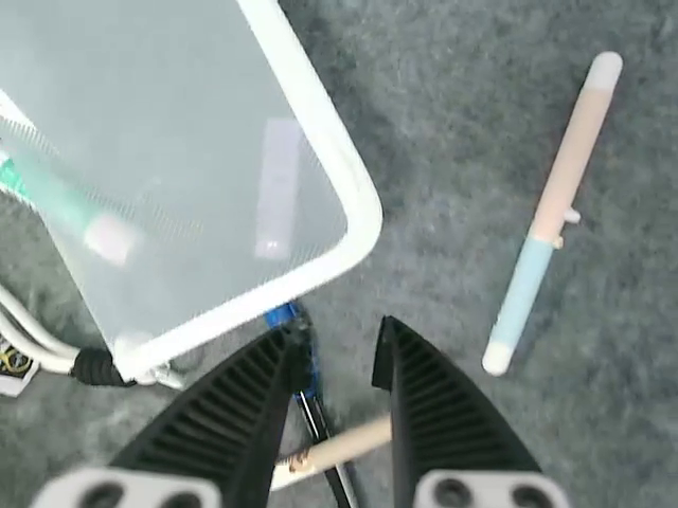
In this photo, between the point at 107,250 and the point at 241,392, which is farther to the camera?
the point at 107,250

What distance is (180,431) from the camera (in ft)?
0.288

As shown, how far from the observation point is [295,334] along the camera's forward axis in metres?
0.123

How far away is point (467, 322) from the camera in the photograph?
0.220 m

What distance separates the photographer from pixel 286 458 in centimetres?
23.4

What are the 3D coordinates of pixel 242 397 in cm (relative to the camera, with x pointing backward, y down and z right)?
(-9.9, 3.0, -2.2)

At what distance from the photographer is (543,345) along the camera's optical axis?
0.217 meters

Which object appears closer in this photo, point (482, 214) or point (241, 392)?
point (241, 392)

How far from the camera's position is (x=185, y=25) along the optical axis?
8.70 inches

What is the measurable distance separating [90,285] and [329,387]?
0.426 ft

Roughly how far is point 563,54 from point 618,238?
0.270 ft

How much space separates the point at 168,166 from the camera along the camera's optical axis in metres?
0.228

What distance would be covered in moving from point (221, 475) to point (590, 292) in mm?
185

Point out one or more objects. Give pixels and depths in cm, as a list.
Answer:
- peach-and-blue pen (551,212): 20.4 cm
- pouch (160,159): 22.8 cm

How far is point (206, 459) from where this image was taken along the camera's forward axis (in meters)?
0.083

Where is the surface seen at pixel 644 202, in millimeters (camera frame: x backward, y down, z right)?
(-205, -22, 127)

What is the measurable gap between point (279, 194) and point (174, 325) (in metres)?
0.084

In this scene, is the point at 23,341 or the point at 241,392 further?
the point at 23,341
